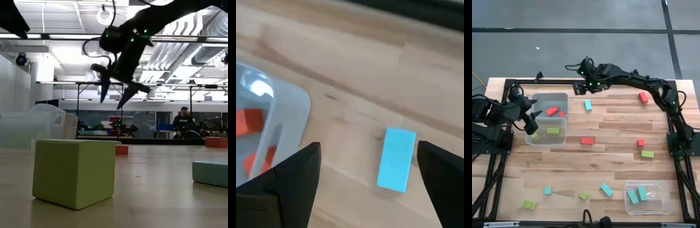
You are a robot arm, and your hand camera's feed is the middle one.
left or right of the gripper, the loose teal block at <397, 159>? right
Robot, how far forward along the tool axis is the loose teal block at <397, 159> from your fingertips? about 8.2 centimetres
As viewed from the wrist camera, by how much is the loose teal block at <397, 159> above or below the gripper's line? 5.9 centimetres down
